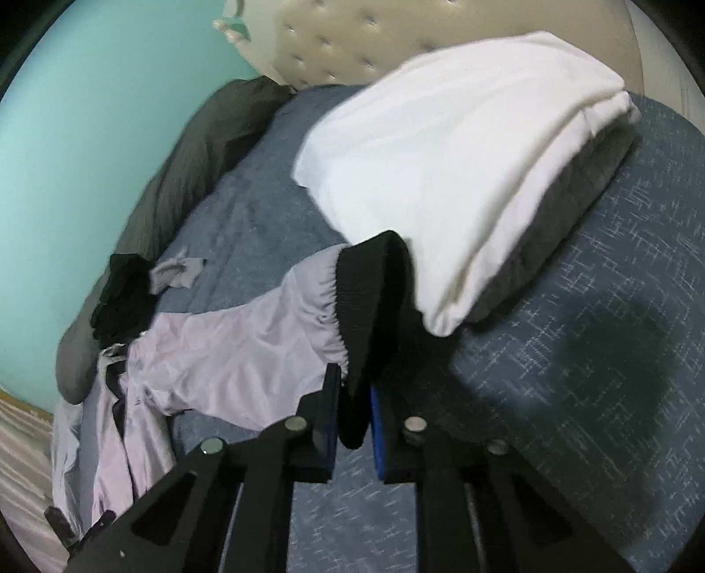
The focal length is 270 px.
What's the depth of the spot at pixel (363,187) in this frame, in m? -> I'd estimate 0.148 m.
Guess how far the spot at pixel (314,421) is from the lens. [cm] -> It's about 8.2 cm away.
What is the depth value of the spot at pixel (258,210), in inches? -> Depth: 17.4 in.
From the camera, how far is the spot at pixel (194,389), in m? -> Around 0.242 m.
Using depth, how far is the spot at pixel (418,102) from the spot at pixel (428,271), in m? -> The distance is about 0.137 m.
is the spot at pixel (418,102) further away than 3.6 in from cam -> Yes
